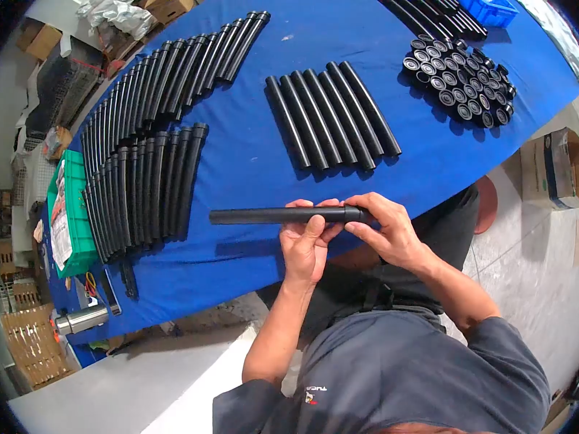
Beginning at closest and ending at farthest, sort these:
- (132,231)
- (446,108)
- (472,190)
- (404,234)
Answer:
1. (404,234)
2. (446,108)
3. (472,190)
4. (132,231)

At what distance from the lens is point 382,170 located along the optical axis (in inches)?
14.25

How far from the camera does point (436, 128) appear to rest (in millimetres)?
333

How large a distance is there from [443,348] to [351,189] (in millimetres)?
316

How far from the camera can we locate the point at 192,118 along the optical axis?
1.488 feet

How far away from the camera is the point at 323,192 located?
0.390m

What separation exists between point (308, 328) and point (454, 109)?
55.8cm

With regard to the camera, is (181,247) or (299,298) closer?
(299,298)

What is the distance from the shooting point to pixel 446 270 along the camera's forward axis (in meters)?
0.275

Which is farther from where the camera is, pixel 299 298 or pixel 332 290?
pixel 332 290

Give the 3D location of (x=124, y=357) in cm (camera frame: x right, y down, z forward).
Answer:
(-102.1, 85.1, 85.7)

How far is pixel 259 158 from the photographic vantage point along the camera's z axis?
0.418 meters

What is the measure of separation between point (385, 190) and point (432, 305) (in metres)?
0.293

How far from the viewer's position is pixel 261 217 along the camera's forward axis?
13.63 inches

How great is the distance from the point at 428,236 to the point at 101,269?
962mm

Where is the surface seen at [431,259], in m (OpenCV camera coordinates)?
(0.213, 0.064, 0.279)

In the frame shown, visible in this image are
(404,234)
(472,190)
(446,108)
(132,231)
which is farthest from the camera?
(132,231)

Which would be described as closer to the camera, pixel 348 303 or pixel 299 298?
pixel 299 298

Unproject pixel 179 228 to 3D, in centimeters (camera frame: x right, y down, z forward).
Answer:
(-24.4, 2.4, 44.8)

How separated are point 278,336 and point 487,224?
3.064 feet

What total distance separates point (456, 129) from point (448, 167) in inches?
3.39

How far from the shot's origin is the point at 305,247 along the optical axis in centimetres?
32.2

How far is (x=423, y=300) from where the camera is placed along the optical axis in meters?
0.399
